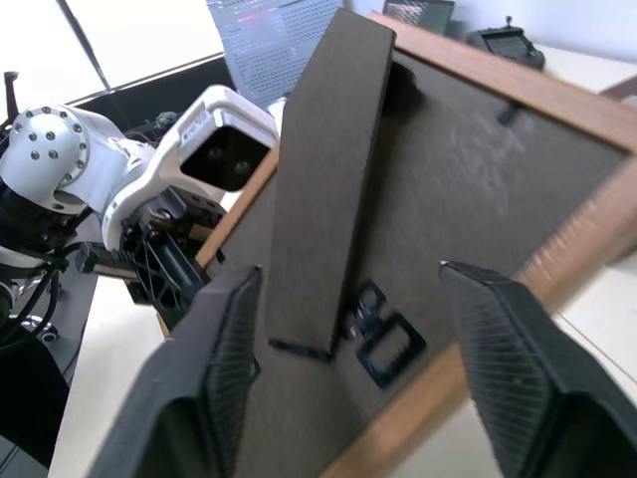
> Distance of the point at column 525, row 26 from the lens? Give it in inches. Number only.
28.8
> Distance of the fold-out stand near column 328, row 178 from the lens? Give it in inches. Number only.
5.1
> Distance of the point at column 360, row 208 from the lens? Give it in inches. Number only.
5.0
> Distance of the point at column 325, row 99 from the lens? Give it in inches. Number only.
5.2
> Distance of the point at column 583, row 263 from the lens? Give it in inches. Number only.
3.4
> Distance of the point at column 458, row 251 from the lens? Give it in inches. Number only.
4.3
